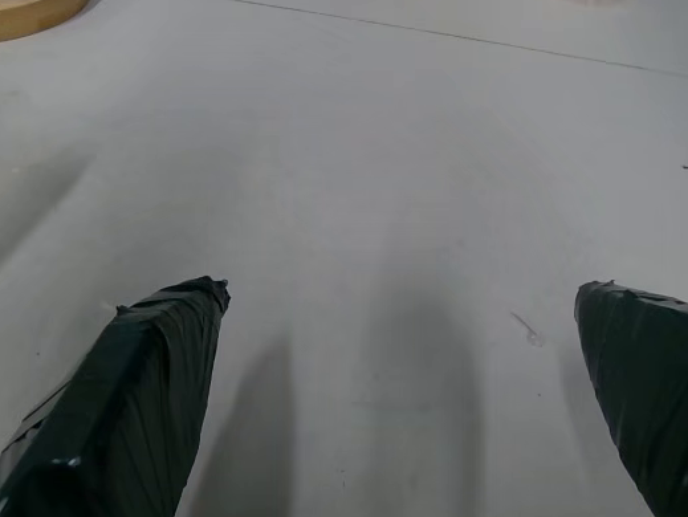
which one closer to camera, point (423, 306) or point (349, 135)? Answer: point (423, 306)
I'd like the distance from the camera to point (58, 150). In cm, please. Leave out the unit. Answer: 17.6
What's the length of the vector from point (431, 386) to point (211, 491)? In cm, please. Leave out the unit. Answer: 5.4
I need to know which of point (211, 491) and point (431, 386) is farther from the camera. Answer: point (431, 386)
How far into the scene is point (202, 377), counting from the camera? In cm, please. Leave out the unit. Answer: 8.9
